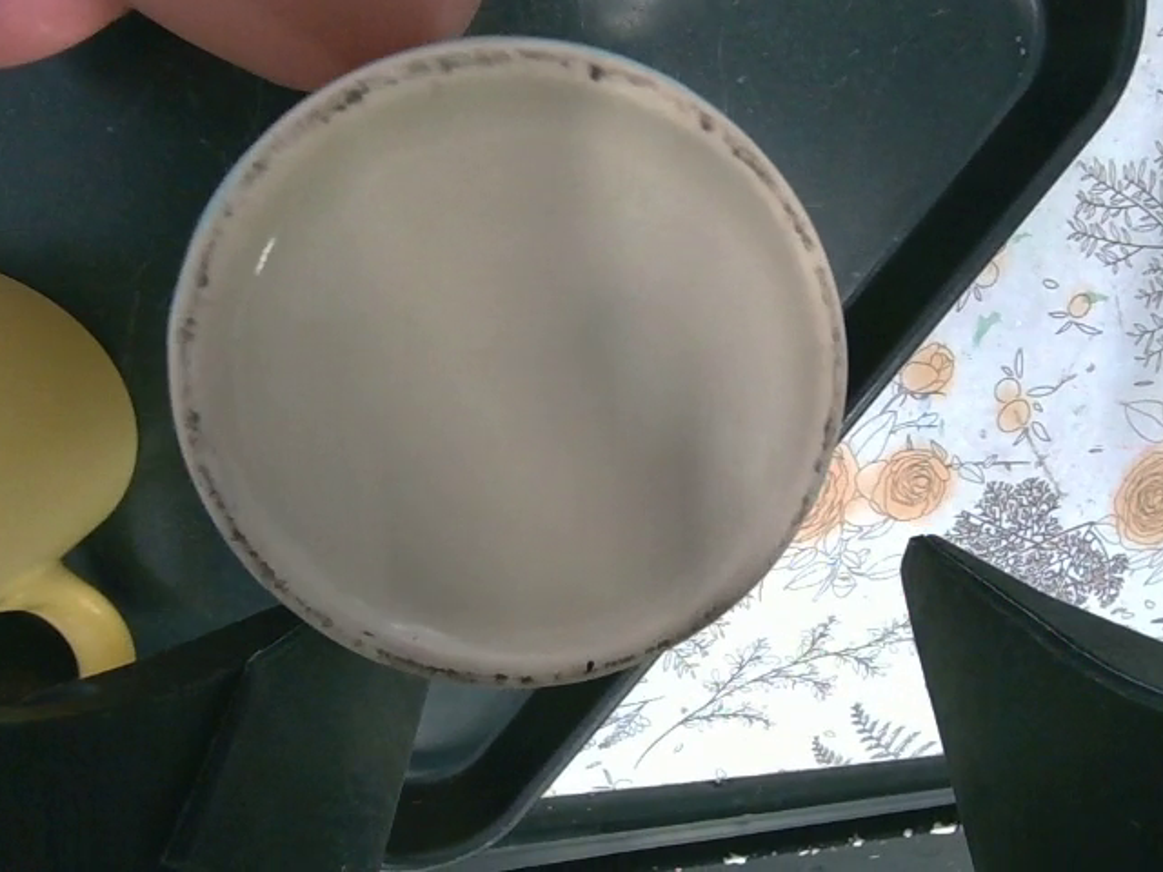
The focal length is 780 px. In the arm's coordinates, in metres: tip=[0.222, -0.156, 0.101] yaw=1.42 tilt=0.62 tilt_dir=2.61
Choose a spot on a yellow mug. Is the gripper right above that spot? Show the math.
Yellow mug: at (28, 427)
Going straight down, the gripper lands at: (606, 418)
Error right in the picture ≈ -0.128 m
Error up in the picture ≈ 0.017 m
Picture right, in the arm's axes = (cos(yaw), sin(yaw)) = (cos(1.42), sin(1.42)) = (0.150, 0.989)
Picture up, in the arm's axes = (-sin(yaw), cos(yaw)) = (-0.989, 0.150)
Move = error right * picture right + error up * picture up = -0.128 * (0.150, 0.989) + 0.017 * (-0.989, 0.150) = (-0.036, -0.124) m
New position = tip + move = (0.222, -0.156) + (-0.036, -0.124) = (0.186, -0.280) m
Length of the move = sqrt((-0.036)^2 + (-0.124)^2) = 0.129 m
Lined up (within 0.02 m)? 0.129 >= 0.02, so no
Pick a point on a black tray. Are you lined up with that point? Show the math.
Black tray: at (922, 108)
Going straight down, the gripper lands at: (606, 418)
Error right in the picture ≈ 0.094 m
Error up in the picture ≈ 0.089 m
Picture right, in the arm's axes = (cos(yaw), sin(yaw)) = (cos(1.42), sin(1.42)) = (0.150, 0.989)
Picture up, in the arm's axes = (-sin(yaw), cos(yaw)) = (-0.989, 0.150)
Move = error right * picture right + error up * picture up = 0.094 * (0.150, 0.989) + 0.089 * (-0.989, 0.150) = (-0.074, 0.106) m
New position = tip + move = (0.222, -0.156) + (-0.074, 0.106) = (0.148, -0.050) m
Length of the move = sqrt((-0.074)^2 + 0.106^2) = 0.129 m
Lined up (within 0.02 m)? 0.129 >= 0.02, so no
